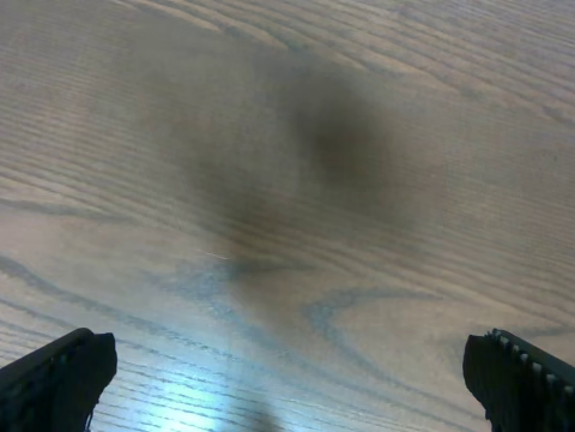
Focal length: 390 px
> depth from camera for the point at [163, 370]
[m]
0.279 m.
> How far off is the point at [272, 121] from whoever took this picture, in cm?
About 32.7 cm from the camera.
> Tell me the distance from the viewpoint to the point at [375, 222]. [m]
0.315 m from the camera.
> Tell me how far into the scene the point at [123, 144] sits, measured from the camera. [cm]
It's 31.4 cm away.
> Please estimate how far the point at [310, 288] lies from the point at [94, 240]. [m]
They're about 0.169 m apart.
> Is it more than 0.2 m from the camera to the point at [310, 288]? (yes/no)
yes
